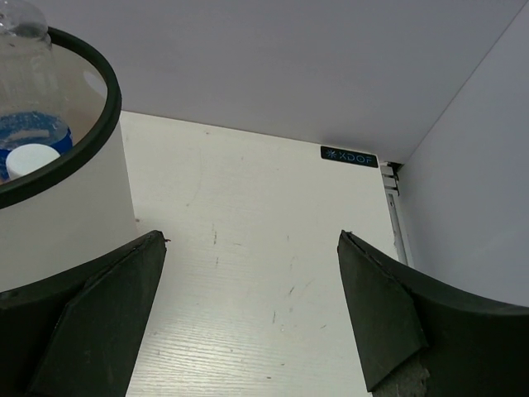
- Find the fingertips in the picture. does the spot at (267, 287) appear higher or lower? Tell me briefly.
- The spot at (267, 287) is lower in the picture.
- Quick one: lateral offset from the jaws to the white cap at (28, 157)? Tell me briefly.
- Maybe 15.0 cm left.
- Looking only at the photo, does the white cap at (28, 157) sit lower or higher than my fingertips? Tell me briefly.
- The white cap at (28, 157) is higher in the photo.
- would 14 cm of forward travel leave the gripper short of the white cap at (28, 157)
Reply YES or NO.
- NO
